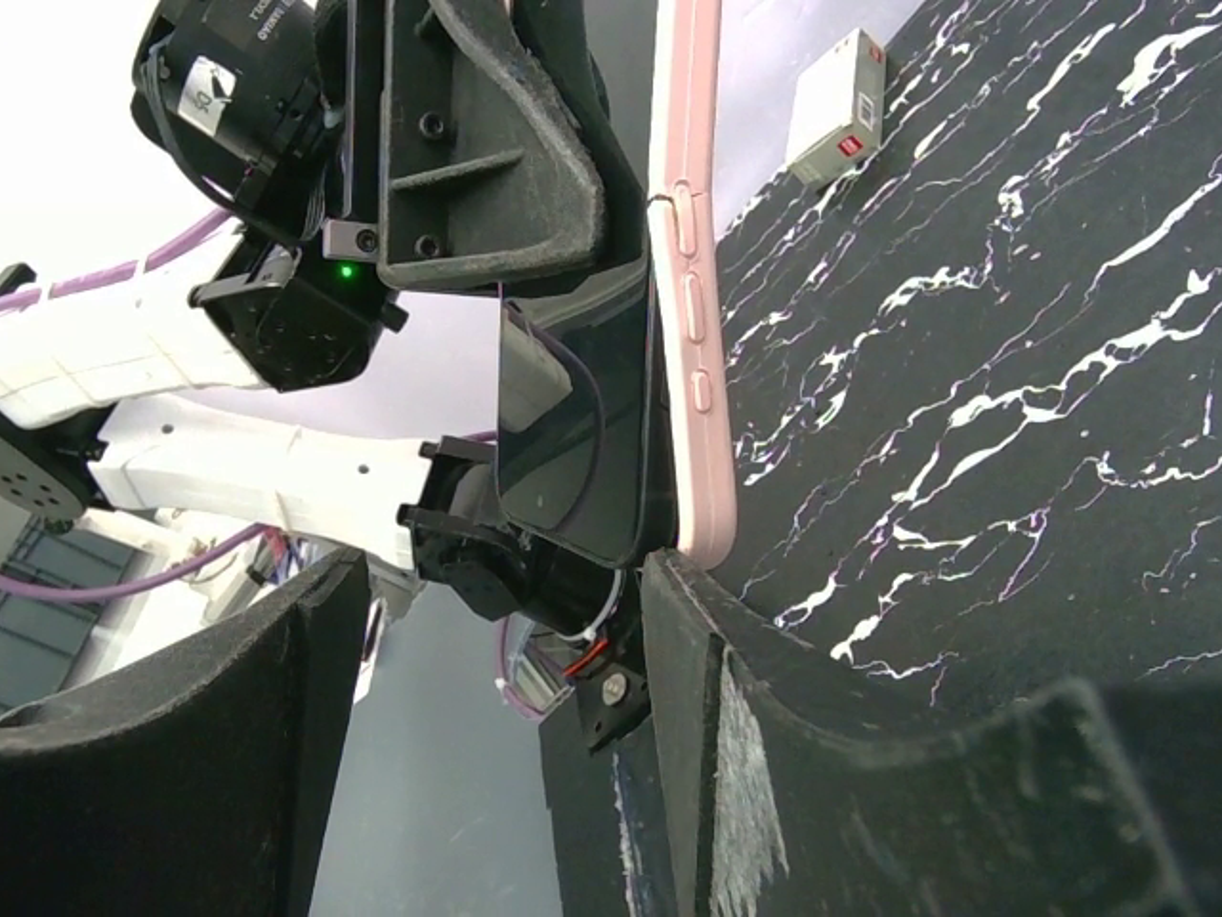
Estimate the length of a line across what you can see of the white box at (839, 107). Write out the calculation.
Physical size: about 6.3 cm
Endpoints: (794, 106), (882, 109)
Apparent size = sqrt((882 - 794)^2 + (109 - 106)^2) = 88 px
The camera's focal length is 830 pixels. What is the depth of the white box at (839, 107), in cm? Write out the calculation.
Depth = focal length * physical size / apparent size = 830 * 6.3 / 88 = 59.4 cm
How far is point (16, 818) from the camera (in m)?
0.050
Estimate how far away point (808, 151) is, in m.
0.564
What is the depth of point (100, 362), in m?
0.401
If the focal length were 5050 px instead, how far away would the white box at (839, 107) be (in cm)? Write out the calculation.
Depth = focal length * physical size / apparent size = 5050 * 6.3 / 88 = 361.5 cm
